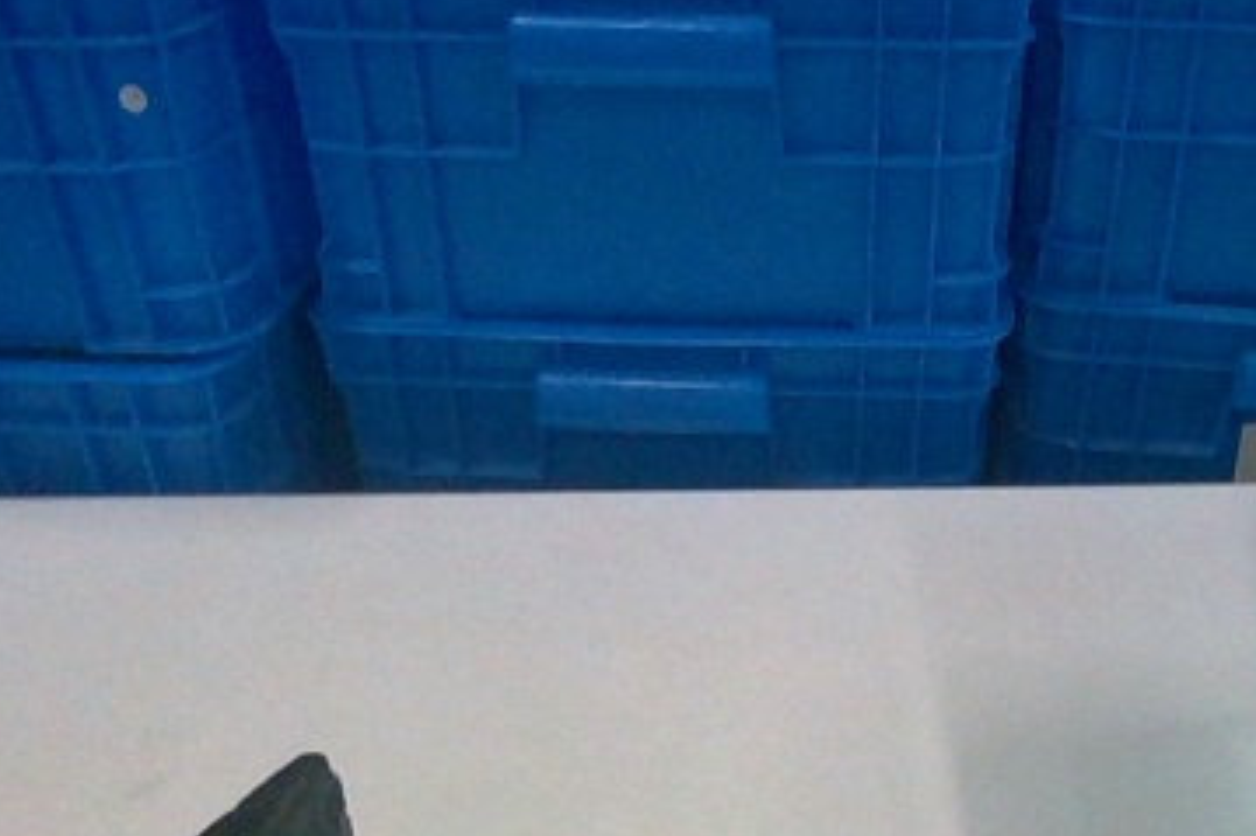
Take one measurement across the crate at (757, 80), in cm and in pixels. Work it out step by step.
True span: about 28.9 cm
Opposite edges: (299, 80), (1016, 80)
Span in the image = 1016 - 299 = 717 px
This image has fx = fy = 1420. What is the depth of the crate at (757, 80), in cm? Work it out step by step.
Depth = focal length * true span / span in the image = 1420 * 28.9 / 717 = 57.2 cm
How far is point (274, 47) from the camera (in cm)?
58.6
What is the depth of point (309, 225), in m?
0.628
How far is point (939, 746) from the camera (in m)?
0.465
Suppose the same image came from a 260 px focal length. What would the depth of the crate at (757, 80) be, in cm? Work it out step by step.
Depth = focal length * true span / span in the image = 260 * 28.9 / 717 = 10.5 cm
